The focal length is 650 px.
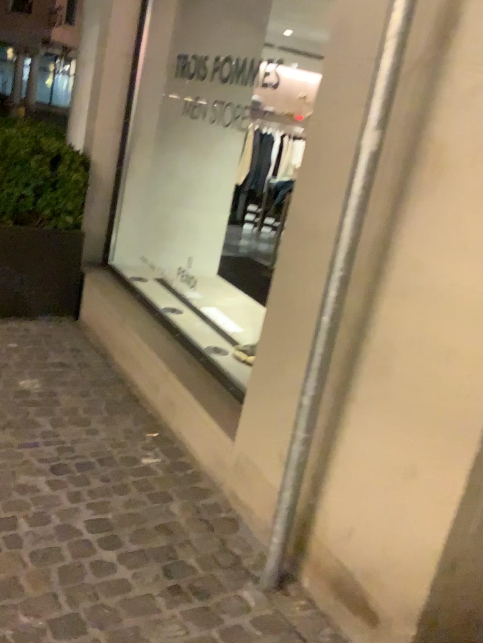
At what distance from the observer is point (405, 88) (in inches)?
66.2

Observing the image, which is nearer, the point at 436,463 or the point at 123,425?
the point at 436,463

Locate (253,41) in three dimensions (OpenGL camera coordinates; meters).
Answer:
(0.09, 1.93, -4.43)

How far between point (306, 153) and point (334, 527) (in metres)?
1.16

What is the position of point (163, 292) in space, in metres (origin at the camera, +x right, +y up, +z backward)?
(-0.50, 0.18, -4.17)

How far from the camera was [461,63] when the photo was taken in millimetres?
1567

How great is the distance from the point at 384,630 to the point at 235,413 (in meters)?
1.03

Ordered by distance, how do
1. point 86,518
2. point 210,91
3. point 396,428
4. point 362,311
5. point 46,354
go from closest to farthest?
1. point 396,428
2. point 362,311
3. point 86,518
4. point 46,354
5. point 210,91

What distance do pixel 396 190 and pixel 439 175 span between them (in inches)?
6.4

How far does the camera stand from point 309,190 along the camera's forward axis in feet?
6.83

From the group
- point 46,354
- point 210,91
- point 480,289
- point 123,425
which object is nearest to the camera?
point 480,289

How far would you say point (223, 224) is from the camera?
468 cm

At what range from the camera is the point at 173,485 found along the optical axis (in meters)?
2.52

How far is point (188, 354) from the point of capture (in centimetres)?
315

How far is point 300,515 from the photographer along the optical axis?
6.54ft

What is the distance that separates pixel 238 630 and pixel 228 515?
0.56 metres

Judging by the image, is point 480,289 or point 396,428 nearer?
point 480,289

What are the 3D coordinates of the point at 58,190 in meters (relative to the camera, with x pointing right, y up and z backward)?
(-1.12, 0.80, -3.95)

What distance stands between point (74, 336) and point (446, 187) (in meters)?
2.81

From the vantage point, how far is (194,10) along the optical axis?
4.19 m

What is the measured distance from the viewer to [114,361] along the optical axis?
3.58 m

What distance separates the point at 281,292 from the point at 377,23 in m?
0.87

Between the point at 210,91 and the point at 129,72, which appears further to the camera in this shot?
the point at 210,91
